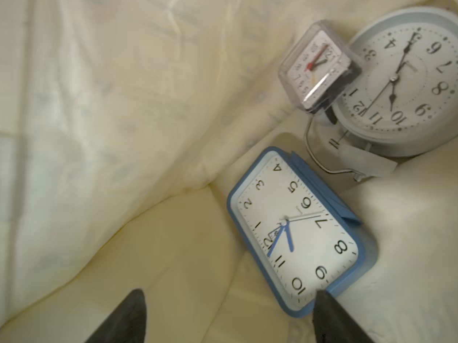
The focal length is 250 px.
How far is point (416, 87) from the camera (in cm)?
19.8
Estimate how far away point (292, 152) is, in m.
0.26
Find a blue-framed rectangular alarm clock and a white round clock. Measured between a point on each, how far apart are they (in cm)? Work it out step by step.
Blue-framed rectangular alarm clock: at (295, 232), depth ≈ 24.6 cm
White round clock: at (413, 77), depth ≈ 20.0 cm
Offset across the image ≈ 15.4 cm
Depth offset = 24.6 - 20.0 = 4.6 cm
Straight-line distance = √(offset across the image² + depth offset²) = √(15.4² + 4.6²) = 16.1 cm
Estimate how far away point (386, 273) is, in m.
0.23
